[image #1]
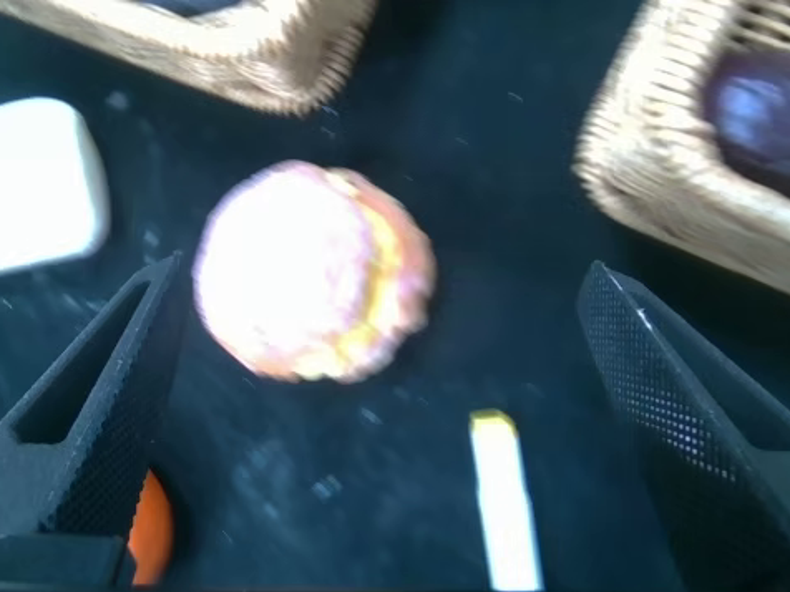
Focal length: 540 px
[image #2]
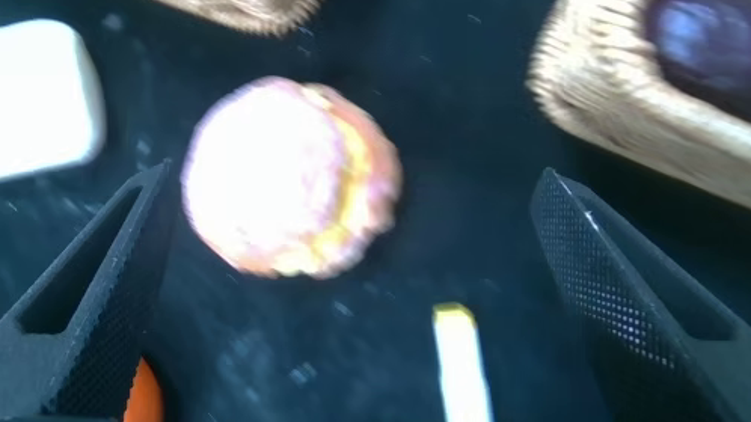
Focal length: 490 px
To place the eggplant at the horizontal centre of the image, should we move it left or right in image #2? Left
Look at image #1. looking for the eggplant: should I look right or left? Right
